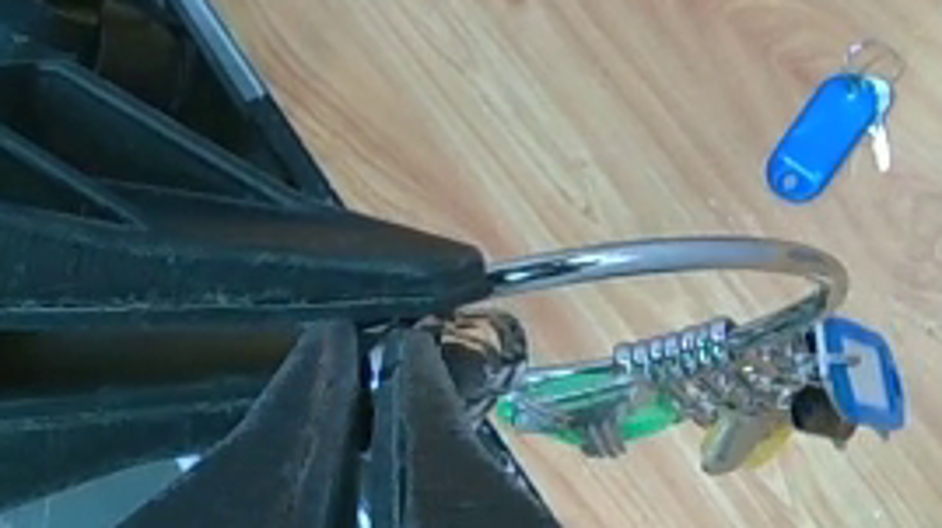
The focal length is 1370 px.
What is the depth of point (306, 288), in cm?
15.4
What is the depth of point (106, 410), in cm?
15.3
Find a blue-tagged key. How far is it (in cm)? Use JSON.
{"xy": [849, 106], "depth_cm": 46.5}
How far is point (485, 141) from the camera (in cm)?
54.5
